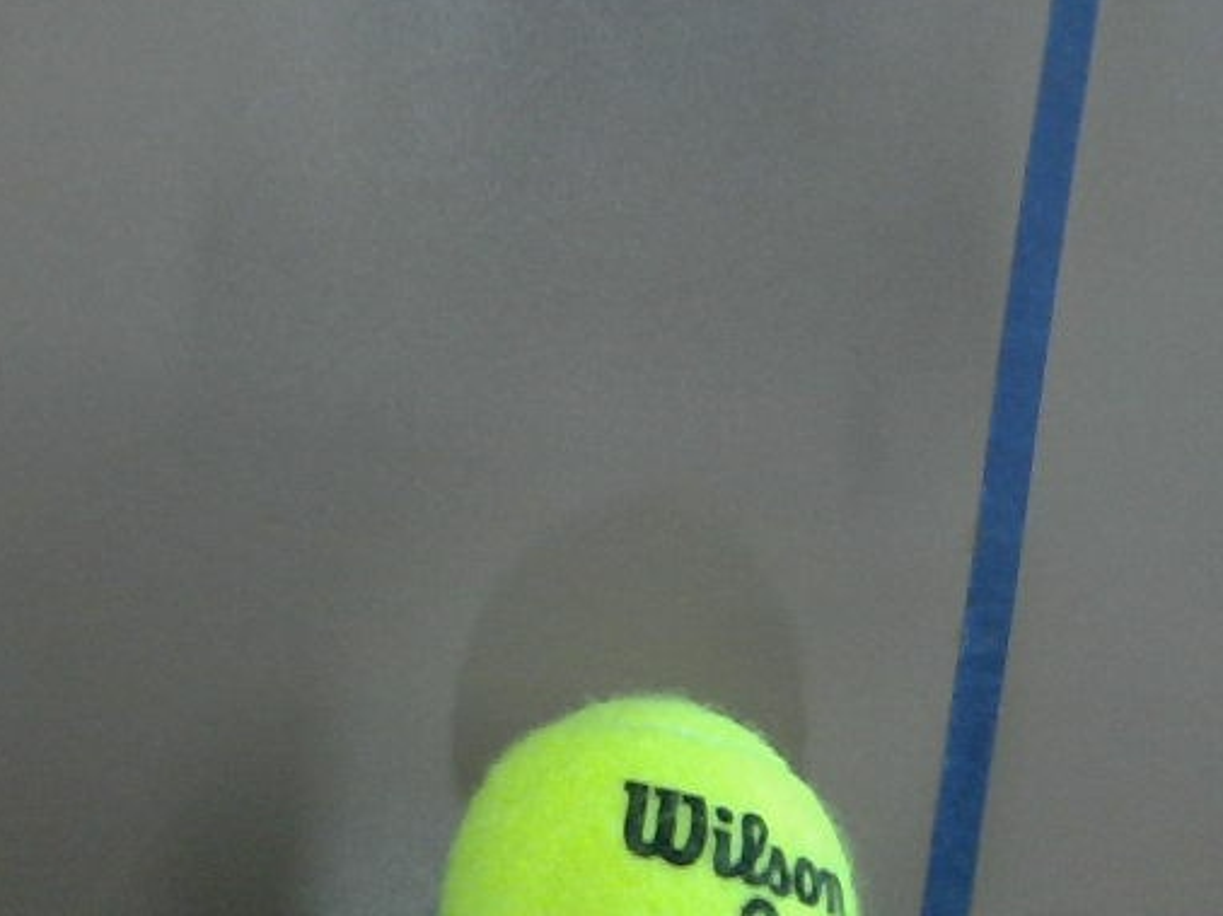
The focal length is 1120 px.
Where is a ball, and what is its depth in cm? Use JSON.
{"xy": [644, 806], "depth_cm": 17.0}
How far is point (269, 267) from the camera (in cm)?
21.8
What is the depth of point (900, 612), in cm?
22.6
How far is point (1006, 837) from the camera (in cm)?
22.6
